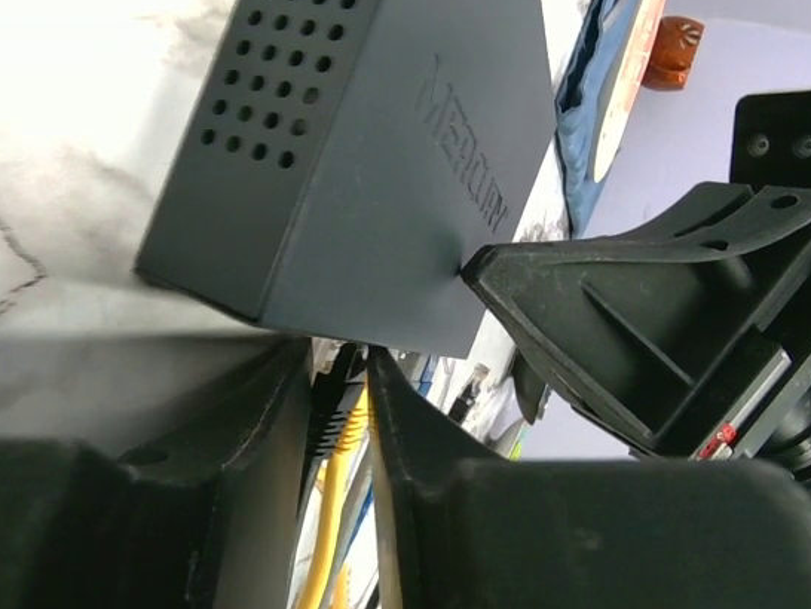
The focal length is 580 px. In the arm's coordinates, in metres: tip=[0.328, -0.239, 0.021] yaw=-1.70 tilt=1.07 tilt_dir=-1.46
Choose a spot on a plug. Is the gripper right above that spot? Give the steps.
Plug: pixel (333, 409)
Where the gripper would land: (334, 358)
Error right in the image: about -0.010 m
Error up in the image: about -0.006 m
Image right, in the arm's axes = (cos(yaw), sin(yaw)) = (cos(-1.70), sin(-1.70)) = (-0.129, -0.992)
Image up, in the arm's axes = (-sin(yaw), cos(yaw)) = (0.992, -0.129)
Move = error right * image right + error up * image up = -0.010 * (-0.129, -0.992) + (-0.006) * (0.992, -0.129) = (-0.005, 0.011) m
Target = tip + move = (0.328, -0.239) + (-0.005, 0.011) = (0.323, -0.228) m
Length of the move = sqrt((-0.005)^2 + 0.011^2) = 0.012 m
Lined up (within 0.02 m)? 0.012 < 0.02, so yes
